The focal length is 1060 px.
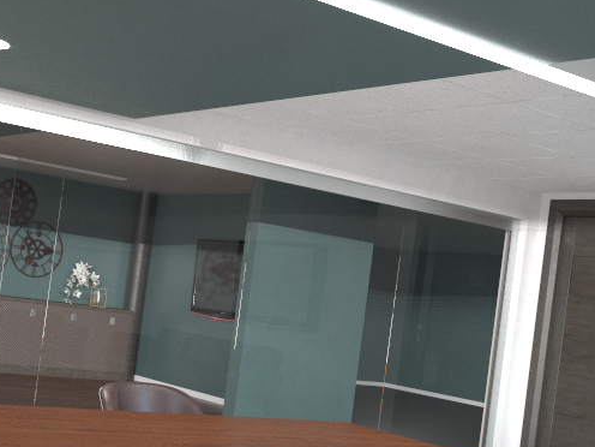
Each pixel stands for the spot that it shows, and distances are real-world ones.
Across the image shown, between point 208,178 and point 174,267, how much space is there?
58cm

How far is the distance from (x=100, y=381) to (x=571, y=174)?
331 centimetres

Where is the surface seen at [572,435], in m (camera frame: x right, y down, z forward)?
(1.96, 1.51, 7.57)

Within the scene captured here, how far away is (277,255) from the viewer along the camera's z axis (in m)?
6.70

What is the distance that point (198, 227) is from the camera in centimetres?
634

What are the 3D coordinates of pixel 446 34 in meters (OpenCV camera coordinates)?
(0.46, -0.59, 3.37)

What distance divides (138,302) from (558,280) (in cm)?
335

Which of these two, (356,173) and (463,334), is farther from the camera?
(463,334)

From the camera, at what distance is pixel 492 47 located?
349 centimetres

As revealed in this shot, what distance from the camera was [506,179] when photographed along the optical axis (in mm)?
7593

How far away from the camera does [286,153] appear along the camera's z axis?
6.61 metres

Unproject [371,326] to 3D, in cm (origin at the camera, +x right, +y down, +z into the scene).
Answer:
(50, 70, 718)

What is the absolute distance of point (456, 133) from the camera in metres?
6.06

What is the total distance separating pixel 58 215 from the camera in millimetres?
5792

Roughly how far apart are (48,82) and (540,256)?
14.0 feet

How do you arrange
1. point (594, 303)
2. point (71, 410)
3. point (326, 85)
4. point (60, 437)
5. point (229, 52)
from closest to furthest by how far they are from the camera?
point (60, 437), point (71, 410), point (229, 52), point (326, 85), point (594, 303)

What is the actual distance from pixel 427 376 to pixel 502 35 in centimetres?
448

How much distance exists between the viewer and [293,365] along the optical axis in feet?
22.3

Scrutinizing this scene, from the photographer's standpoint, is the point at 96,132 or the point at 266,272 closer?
the point at 96,132

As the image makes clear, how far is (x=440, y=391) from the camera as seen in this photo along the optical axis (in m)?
7.60

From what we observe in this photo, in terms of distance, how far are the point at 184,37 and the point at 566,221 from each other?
15.5 ft

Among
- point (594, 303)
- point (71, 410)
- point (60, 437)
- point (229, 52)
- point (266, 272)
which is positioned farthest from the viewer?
point (594, 303)

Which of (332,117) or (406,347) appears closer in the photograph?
(332,117)
